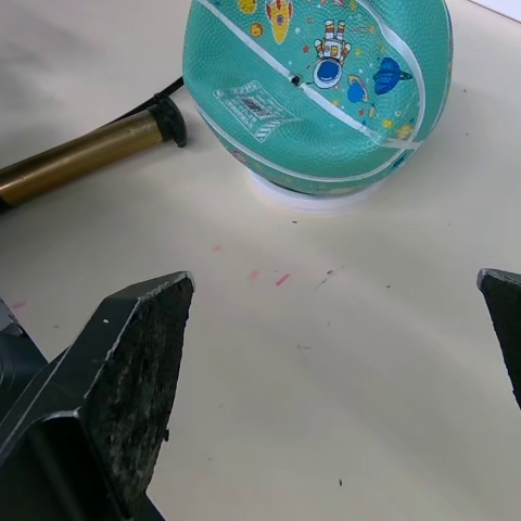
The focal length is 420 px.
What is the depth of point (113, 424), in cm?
6.1
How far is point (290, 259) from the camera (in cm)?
28.8
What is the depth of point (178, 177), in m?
0.338
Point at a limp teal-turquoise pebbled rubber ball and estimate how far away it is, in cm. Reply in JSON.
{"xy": [322, 92], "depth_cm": 26.1}
